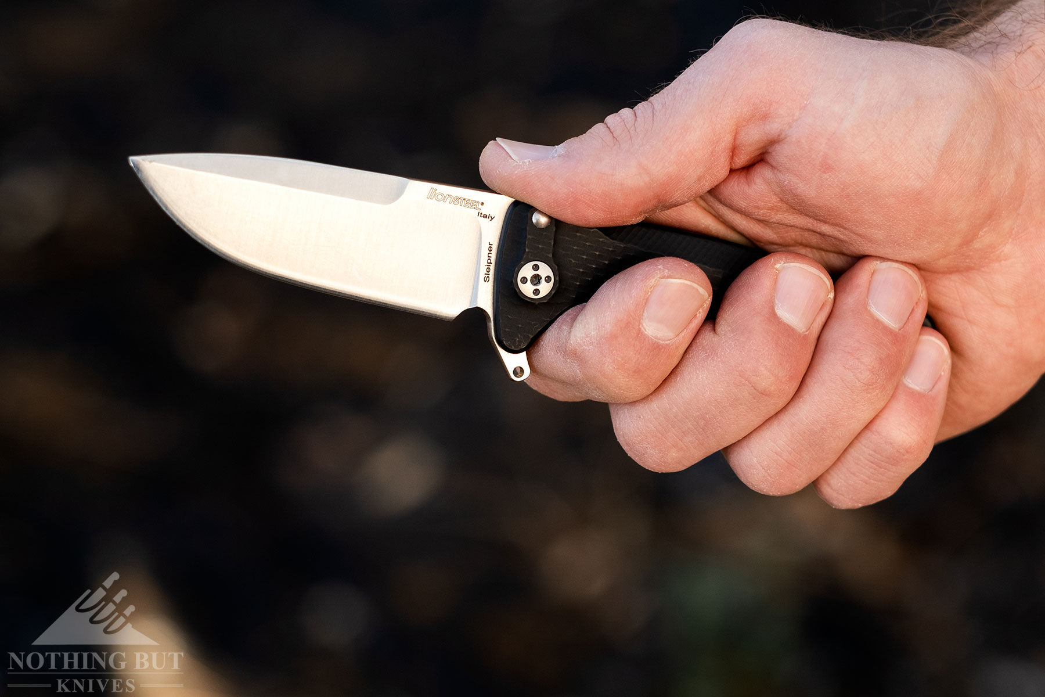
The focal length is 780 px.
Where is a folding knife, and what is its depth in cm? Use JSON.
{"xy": [413, 241], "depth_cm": 15.4}
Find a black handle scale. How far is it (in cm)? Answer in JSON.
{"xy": [595, 266], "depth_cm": 15.8}
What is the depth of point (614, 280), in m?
0.155
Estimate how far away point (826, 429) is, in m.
0.164
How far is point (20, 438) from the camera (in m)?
0.229
